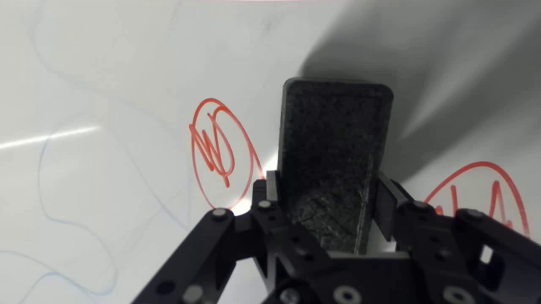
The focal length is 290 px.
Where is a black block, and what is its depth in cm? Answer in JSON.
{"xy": [332, 139], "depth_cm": 14.2}
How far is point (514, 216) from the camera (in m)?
0.16
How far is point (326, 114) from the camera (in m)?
0.14
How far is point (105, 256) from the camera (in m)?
0.25
